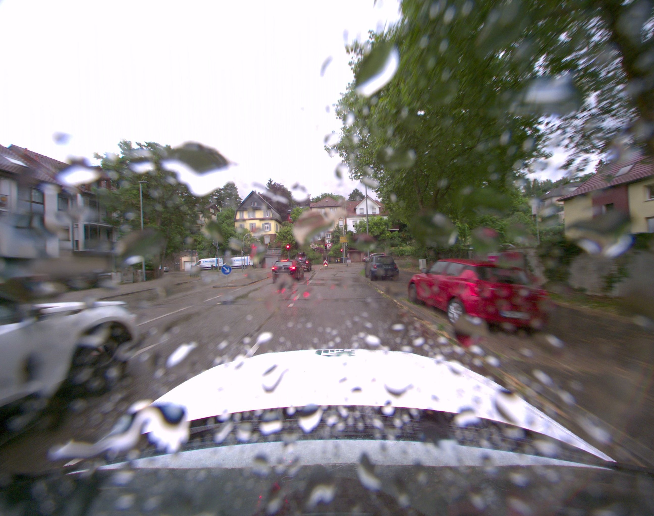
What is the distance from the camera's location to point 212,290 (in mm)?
13448

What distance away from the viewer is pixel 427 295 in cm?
656

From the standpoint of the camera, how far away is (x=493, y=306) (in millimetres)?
4688

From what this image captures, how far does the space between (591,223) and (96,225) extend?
53.1 m

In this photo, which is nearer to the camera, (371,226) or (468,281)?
(468,281)

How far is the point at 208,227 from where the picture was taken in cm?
5998

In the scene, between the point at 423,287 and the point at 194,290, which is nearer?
the point at 423,287

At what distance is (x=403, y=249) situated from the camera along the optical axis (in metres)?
50.6

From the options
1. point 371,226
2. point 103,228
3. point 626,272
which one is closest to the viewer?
point 626,272

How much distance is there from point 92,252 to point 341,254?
124ft

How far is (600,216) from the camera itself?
2641 centimetres

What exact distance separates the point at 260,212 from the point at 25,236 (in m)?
42.3

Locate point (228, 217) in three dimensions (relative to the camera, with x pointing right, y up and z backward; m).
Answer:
(-24.88, 9.37, -59.22)

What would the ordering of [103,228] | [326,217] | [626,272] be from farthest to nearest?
[326,217] > [103,228] > [626,272]

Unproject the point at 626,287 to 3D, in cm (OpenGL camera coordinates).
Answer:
(950, -98, -788)

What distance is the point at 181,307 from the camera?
26.6 feet

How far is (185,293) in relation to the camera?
12830mm

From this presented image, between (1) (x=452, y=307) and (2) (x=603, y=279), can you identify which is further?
(2) (x=603, y=279)

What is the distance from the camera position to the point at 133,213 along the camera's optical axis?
79.2 ft

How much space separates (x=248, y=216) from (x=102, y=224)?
35827 millimetres

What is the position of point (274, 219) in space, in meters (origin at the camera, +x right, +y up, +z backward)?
(-13.91, 9.02, -59.93)

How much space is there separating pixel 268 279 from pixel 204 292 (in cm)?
488

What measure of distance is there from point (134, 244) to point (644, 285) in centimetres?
3527
